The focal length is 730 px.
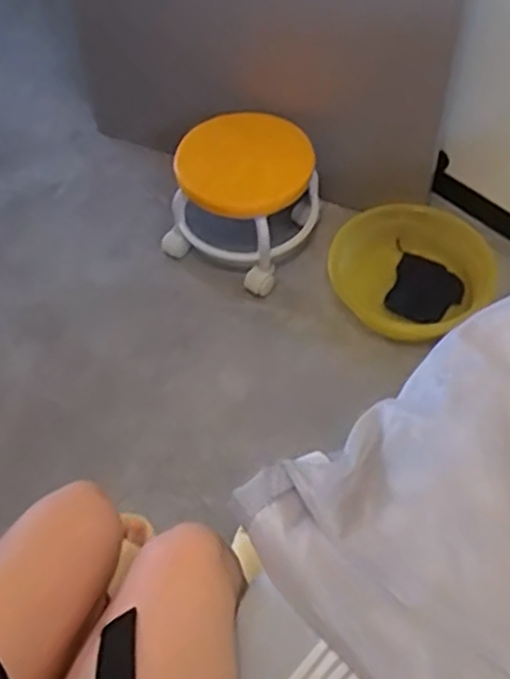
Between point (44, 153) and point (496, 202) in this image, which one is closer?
point (496, 202)

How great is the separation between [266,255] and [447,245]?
0.348 m

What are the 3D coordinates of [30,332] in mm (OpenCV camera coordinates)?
(-436, -17, 1418)

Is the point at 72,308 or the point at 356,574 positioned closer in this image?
the point at 356,574

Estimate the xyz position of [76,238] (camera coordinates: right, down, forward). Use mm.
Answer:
(-374, -213, 1504)

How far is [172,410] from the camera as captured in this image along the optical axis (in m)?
1.301

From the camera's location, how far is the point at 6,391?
1351 mm

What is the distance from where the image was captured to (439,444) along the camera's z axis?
0.701 m

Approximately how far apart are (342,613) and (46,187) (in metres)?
1.200

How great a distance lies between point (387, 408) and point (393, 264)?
2.146 feet

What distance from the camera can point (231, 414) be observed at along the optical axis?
1279mm

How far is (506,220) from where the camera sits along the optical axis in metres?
1.429

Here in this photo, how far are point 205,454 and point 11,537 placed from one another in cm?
60.6

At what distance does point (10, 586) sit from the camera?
0.633 m

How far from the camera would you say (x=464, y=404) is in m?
0.727

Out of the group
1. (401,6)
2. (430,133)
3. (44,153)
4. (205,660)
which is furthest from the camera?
(44,153)

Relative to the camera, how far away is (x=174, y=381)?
133.4cm

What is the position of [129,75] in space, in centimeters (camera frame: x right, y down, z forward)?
(-29.6, -61.5, 161.5)

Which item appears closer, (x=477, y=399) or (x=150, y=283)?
(x=477, y=399)

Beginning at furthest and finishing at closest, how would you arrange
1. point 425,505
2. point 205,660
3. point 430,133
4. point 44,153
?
1. point 44,153
2. point 430,133
3. point 425,505
4. point 205,660

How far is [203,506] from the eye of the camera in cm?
121.0

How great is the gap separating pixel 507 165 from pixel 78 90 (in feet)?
3.220

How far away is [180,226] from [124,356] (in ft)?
0.881
